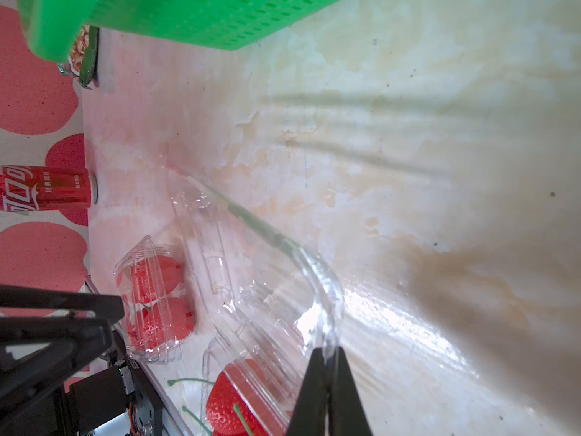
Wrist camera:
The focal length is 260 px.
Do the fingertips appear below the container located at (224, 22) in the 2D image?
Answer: yes
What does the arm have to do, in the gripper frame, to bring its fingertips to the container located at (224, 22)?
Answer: left by 5.0 cm / up by 11.3 cm / forward by 9.1 cm
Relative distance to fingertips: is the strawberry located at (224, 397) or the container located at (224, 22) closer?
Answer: the strawberry
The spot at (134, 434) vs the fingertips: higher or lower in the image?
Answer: lower
